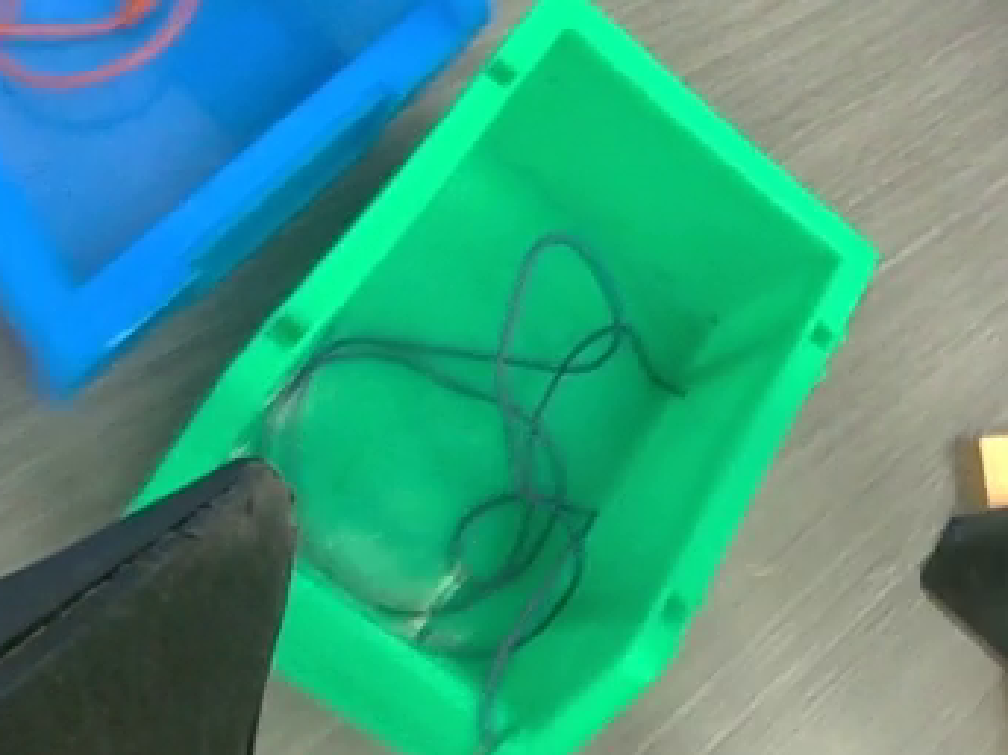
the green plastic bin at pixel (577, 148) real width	120 mm.
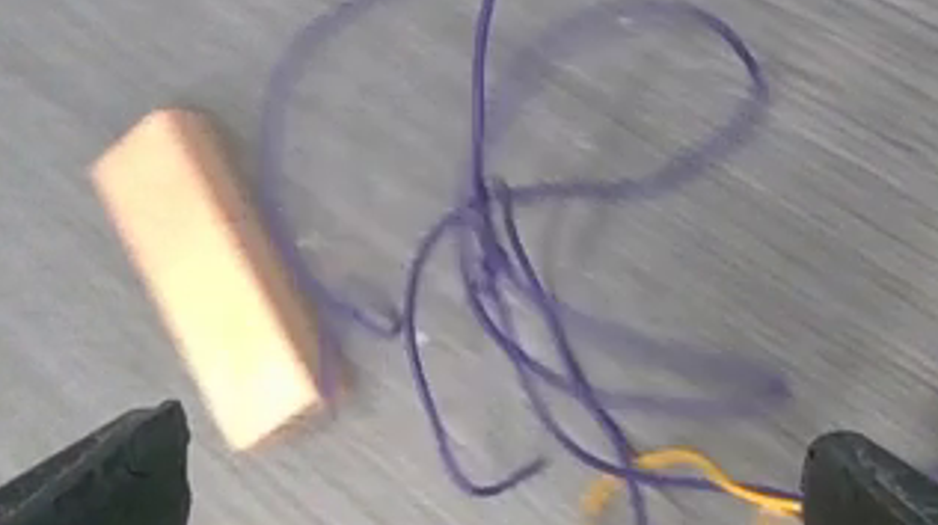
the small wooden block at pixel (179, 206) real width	29 mm.
